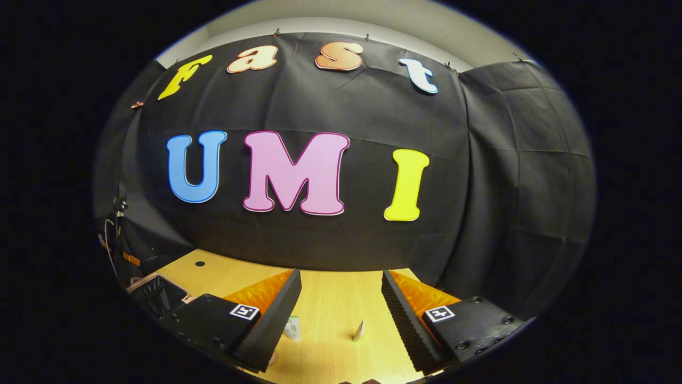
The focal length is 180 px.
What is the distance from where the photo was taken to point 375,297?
504 millimetres

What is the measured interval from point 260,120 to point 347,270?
744 mm

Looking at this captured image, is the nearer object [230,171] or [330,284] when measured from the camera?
[230,171]

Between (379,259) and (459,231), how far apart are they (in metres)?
0.439

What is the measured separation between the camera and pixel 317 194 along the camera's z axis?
0.558m

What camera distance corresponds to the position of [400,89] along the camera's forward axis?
542 mm

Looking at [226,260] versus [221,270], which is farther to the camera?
[226,260]

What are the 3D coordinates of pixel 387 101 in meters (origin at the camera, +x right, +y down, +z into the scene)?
(0.176, -0.413, 0.544)

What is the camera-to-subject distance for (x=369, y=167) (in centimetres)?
56.9

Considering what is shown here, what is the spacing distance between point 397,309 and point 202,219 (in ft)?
2.397

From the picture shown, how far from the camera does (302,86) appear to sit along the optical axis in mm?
493

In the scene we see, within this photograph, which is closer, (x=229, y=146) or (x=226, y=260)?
(x=229, y=146)

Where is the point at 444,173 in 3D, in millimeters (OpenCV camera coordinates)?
(433, -109, 622)

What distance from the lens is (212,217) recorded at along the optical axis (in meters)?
0.516

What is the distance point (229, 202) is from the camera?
521 millimetres

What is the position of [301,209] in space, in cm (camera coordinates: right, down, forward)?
(-13.7, 5.2, 56.3)

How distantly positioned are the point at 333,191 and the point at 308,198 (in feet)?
0.288

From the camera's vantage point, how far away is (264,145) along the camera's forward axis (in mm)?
506

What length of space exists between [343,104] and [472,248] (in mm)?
903

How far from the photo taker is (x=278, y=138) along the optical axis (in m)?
0.510

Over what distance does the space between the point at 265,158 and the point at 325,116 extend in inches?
10.28
